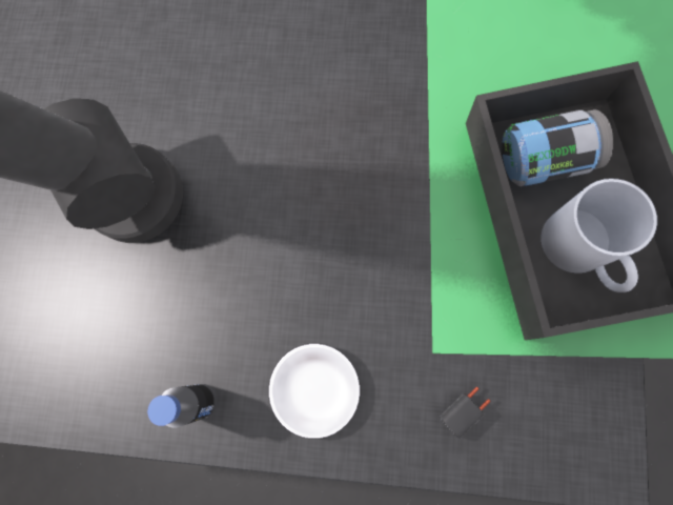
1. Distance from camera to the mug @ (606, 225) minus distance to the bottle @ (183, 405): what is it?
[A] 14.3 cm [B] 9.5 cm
B
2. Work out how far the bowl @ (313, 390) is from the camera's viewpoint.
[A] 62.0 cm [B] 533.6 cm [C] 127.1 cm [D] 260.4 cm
A
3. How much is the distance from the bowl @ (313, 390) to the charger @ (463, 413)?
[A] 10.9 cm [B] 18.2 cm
B
